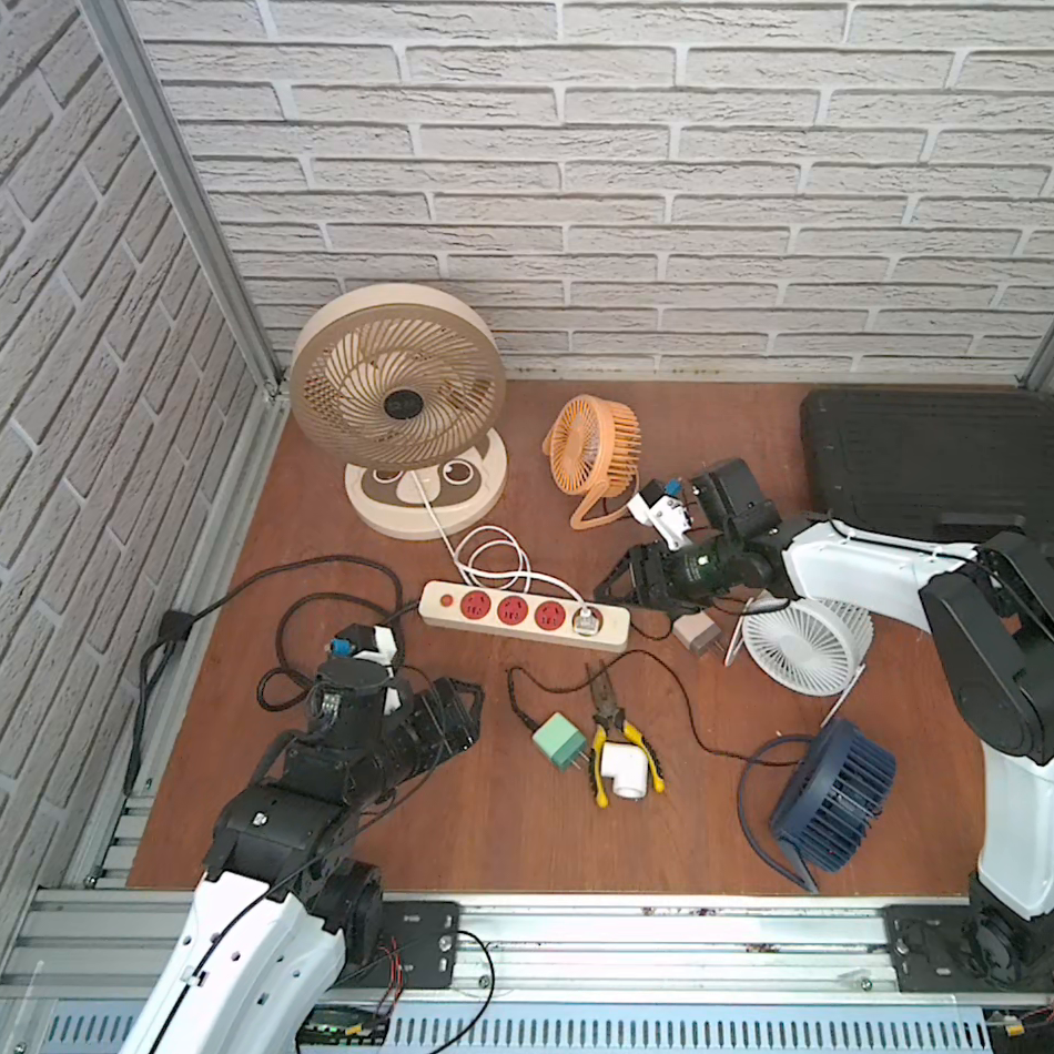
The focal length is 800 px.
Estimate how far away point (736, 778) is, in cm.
85.9
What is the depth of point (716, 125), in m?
0.956
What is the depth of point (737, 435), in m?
1.165
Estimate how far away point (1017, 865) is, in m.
0.626
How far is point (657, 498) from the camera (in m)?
0.899
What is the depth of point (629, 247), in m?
1.089
